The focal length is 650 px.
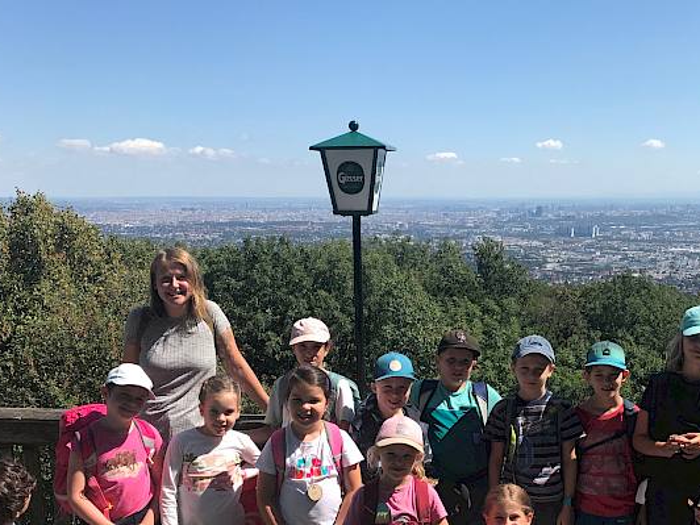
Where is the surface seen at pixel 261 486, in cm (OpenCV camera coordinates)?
(-36, 92, 274)

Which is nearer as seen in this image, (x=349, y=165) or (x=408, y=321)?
(x=349, y=165)

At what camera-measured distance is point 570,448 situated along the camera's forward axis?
106 inches

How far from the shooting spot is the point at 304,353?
10.6 ft

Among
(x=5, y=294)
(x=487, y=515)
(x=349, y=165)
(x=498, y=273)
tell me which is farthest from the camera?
(x=498, y=273)

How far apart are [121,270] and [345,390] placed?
113 feet

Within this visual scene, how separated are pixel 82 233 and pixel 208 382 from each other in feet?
112

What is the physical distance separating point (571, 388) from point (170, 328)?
2970 cm

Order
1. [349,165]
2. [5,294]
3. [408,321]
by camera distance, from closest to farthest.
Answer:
[349,165] < [5,294] < [408,321]

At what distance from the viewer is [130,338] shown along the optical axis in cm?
316

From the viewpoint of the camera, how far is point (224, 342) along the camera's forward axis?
10.5ft

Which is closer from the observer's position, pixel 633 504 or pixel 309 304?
pixel 633 504

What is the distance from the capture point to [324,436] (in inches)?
109

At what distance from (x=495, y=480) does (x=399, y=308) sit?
3590 cm

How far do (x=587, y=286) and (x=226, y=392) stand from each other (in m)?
49.0

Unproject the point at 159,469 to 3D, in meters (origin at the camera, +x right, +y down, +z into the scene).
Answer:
(-0.80, 0.88, 2.91)

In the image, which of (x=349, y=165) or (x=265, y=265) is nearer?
(x=349, y=165)

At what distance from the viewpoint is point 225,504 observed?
2839 millimetres

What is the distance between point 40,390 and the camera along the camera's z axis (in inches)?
1004

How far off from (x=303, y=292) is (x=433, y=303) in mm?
9107

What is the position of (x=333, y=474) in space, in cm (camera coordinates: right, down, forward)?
(-6, 88, 273)

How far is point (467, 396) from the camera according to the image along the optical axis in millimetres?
2958

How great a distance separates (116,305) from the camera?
98.2 ft
